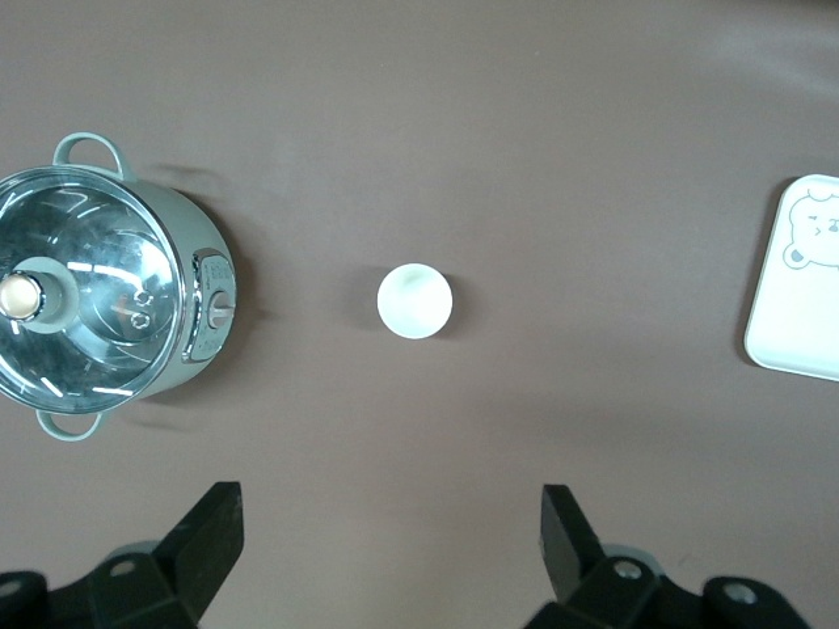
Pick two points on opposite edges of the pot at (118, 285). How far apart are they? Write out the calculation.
Actual size: about 25.5 cm
Opposite edges: (117, 147), (117, 406)
Size in the image = 406 - 147 = 259 px
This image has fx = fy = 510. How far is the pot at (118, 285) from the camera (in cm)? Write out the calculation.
Distance from the camera = focal length * actual size / size in the image = 510 * 25.5 / 259 = 50.2 cm
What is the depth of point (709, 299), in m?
0.586
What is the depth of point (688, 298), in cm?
58.7
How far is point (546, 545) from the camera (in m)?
0.144
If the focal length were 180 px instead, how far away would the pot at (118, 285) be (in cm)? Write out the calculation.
Distance from the camera = focal length * actual size / size in the image = 180 * 25.5 / 259 = 17.7 cm
